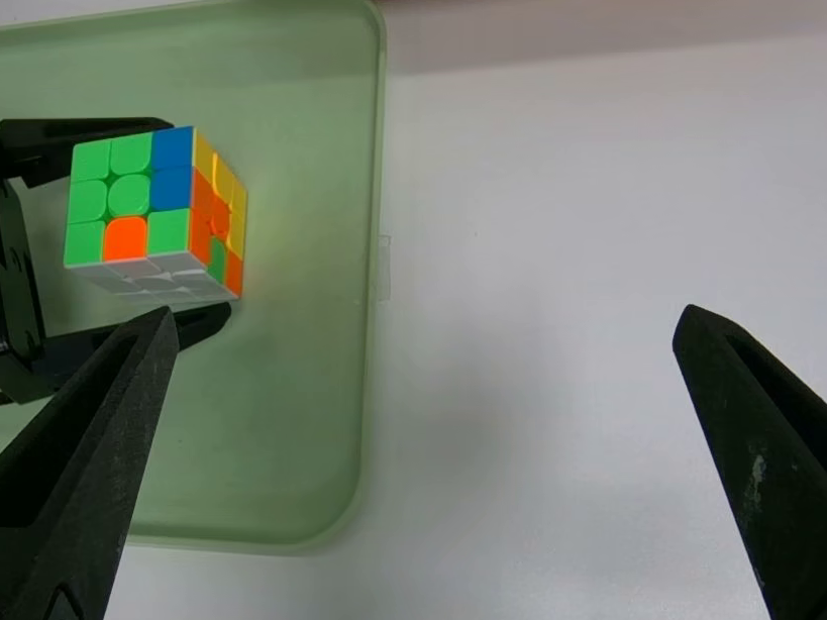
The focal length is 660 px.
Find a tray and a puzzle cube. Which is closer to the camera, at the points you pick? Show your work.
Tray: pixel (255, 70), depth ≈ 33.6 cm
Puzzle cube: pixel (157, 191), depth ≈ 26.1 cm
Comparison: 26.1 < 33.6
Closer to the camera: puzzle cube
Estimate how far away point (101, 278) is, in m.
0.273
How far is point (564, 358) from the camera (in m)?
0.271
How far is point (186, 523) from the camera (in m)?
0.286
